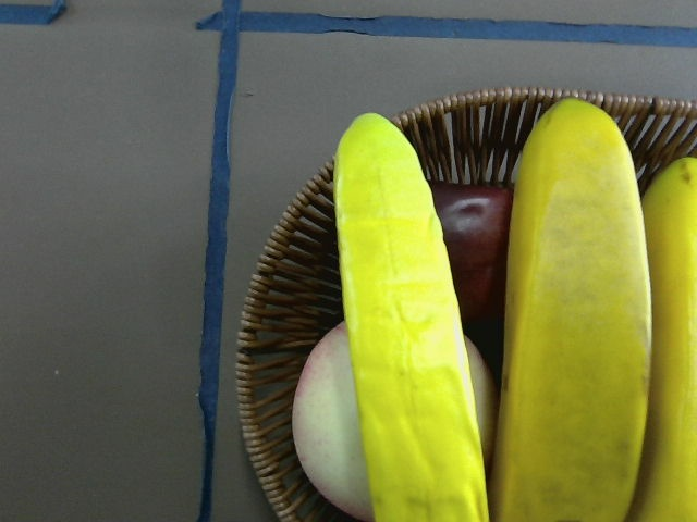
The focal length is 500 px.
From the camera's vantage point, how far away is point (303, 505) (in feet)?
0.693

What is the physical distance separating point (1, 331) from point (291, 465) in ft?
0.545

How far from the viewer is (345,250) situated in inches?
6.03

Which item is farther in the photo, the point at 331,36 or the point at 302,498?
the point at 331,36

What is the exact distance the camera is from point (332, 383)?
17.8cm

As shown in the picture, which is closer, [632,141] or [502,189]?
[502,189]

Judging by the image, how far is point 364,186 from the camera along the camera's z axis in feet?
0.517

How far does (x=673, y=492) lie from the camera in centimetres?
14.1

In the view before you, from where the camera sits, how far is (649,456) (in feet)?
0.479

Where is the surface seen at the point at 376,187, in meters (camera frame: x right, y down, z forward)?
(0.008, -0.022, 0.156)

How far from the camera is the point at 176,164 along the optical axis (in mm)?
254

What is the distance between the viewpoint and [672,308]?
15.5 cm

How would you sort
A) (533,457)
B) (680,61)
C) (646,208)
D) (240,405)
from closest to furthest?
1. (533,457)
2. (646,208)
3. (240,405)
4. (680,61)

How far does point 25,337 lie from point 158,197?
9.8 cm

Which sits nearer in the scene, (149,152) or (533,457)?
(533,457)

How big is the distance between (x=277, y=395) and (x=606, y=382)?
0.129 metres

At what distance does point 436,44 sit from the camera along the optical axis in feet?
0.830

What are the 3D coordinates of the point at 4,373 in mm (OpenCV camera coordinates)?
(-175, 58, 255)

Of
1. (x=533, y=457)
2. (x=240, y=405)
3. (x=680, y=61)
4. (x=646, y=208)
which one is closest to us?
(x=533, y=457)

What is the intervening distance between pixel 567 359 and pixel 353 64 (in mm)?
177

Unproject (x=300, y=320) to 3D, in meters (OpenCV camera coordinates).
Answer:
(-0.022, 0.027, 0.226)

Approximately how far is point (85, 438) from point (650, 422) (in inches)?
9.82
